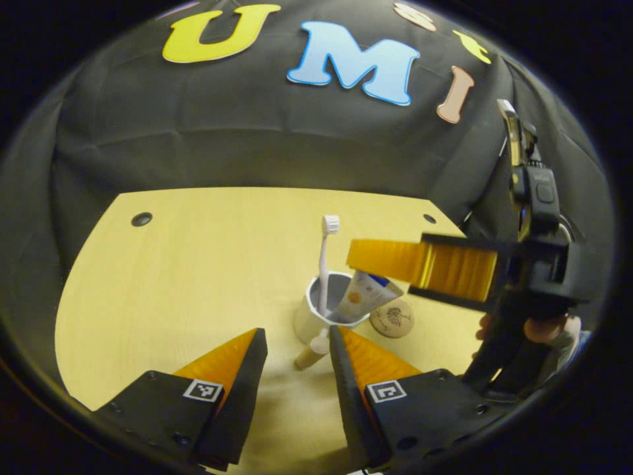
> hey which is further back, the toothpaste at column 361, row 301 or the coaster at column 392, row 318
the coaster
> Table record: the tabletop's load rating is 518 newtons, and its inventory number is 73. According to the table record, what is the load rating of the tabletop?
The tabletop's load rating is 518 newtons.
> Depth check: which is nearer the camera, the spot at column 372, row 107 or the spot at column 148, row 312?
the spot at column 148, row 312
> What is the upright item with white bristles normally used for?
It is normally used for brushing teeth.
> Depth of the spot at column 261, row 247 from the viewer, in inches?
16.9 inches
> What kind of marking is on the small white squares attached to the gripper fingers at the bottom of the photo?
They carry black-and-white square marker patterns.
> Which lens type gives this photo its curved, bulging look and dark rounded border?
Fisheye
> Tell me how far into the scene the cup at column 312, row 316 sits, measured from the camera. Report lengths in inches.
9.1 inches
